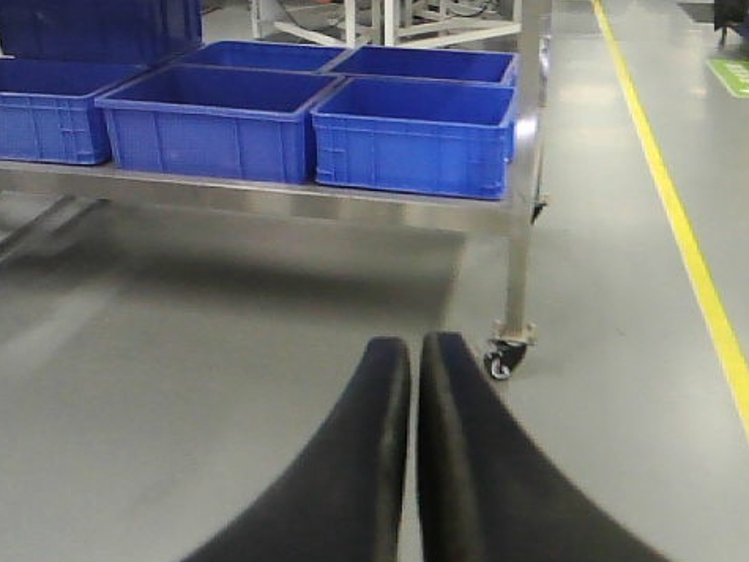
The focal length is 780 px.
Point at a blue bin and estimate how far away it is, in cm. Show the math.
Pixel: (186, 120)
Endpoints: (105, 113), (311, 129)
Apparent size = sqrt((311 - 105)^2 + (129 - 113)^2) = 207 px
Real size: about 43.8 cm
Distance = focal length * real size / apparent size = 780 * 43.8 / 207 = 165.0 cm
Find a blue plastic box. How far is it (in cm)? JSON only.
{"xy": [46, 18], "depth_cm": 196.3}
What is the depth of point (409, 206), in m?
1.547
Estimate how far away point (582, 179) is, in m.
2.702
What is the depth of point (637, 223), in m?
2.386
